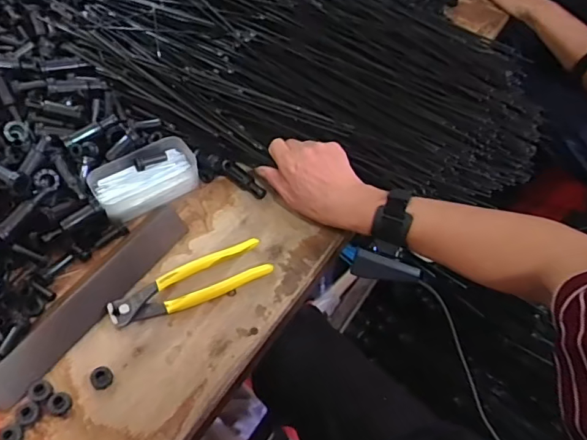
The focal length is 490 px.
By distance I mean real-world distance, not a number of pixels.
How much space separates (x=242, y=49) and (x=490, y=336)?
30.38 inches

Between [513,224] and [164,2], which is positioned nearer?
[513,224]

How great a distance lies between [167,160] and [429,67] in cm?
33.5

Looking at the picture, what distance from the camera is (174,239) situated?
21.60 inches

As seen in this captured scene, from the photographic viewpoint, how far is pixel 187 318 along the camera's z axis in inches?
19.50

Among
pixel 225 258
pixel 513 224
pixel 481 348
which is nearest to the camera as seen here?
pixel 513 224

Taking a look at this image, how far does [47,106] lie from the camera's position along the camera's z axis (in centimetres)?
56.9

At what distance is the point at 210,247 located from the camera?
0.55 meters

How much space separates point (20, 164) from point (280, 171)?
0.928ft

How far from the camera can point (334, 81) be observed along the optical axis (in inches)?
24.06

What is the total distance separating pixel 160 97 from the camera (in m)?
0.62

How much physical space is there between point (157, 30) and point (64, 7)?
0.438ft

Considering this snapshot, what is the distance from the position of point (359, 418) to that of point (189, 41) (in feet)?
1.72

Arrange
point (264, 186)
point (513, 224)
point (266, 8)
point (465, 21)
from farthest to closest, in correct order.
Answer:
point (465, 21)
point (266, 8)
point (264, 186)
point (513, 224)

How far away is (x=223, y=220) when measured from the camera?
0.57 m

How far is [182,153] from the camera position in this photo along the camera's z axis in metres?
0.61

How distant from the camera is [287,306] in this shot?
50.7cm

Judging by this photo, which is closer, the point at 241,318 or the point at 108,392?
the point at 108,392

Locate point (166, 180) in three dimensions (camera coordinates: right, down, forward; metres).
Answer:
(-0.146, -0.046, 0.565)

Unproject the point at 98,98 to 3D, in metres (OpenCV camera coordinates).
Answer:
(-0.235, -0.146, 0.589)

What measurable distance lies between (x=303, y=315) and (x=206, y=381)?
194 mm

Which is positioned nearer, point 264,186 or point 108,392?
point 108,392

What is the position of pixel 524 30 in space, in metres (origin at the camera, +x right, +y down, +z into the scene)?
(0.384, -0.313, 0.812)
